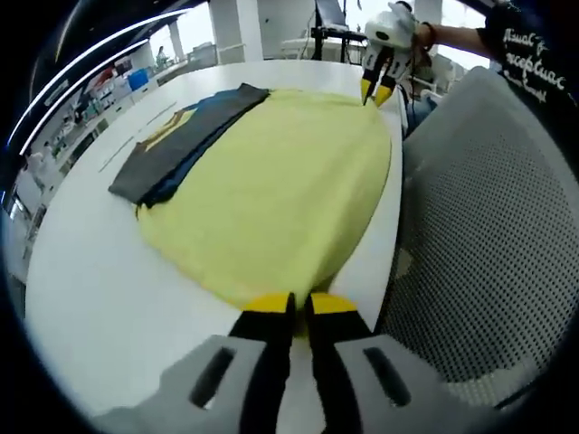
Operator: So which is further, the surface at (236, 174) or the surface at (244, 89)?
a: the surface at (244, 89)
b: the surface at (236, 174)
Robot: a
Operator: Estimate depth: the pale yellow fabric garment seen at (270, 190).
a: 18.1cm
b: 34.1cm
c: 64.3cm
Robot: a
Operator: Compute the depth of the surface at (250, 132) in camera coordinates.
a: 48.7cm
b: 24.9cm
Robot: b
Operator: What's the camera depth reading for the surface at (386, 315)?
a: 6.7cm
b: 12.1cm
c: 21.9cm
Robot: b
